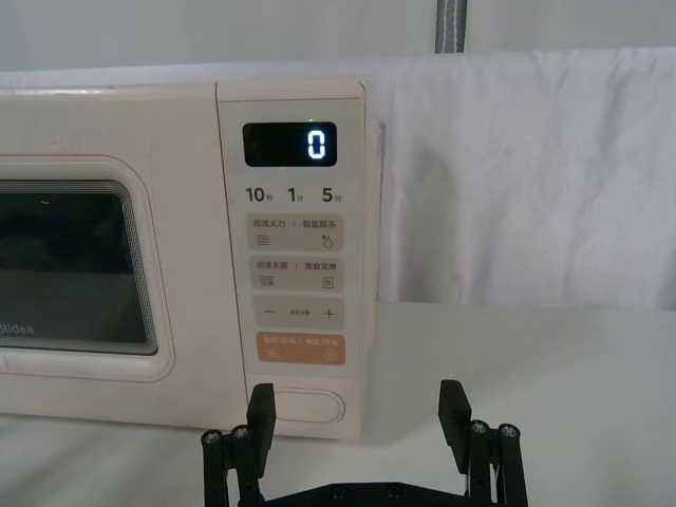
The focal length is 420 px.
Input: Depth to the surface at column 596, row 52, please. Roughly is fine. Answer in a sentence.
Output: Seen from the camera, the surface at column 596, row 52 lies at a depth of 50 centimeters.
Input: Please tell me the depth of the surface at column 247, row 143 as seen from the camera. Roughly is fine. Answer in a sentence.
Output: The distance from the camera to the surface at column 247, row 143 is 23 centimeters.
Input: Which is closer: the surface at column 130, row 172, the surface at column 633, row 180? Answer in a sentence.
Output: Checking the surface at column 130, row 172 against the surface at column 633, row 180, the one with less depth is the surface at column 130, row 172.
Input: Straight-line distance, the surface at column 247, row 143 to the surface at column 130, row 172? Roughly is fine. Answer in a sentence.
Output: In the real scene, the surface at column 247, row 143 and the surface at column 130, row 172 are separated by 8 centimeters, point to point.
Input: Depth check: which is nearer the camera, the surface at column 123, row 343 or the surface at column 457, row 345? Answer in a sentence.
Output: Of the surface at column 457, row 345 and the surface at column 123, row 343, the one nearer the lens is the surface at column 123, row 343.
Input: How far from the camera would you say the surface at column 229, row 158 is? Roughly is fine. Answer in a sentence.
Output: In this image, the depth of the surface at column 229, row 158 is roughly 24 centimeters.
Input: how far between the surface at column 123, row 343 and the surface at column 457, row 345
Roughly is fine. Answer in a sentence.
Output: A string stretched from the surface at column 123, row 343 to the surface at column 457, row 345 would measure 32 centimeters.
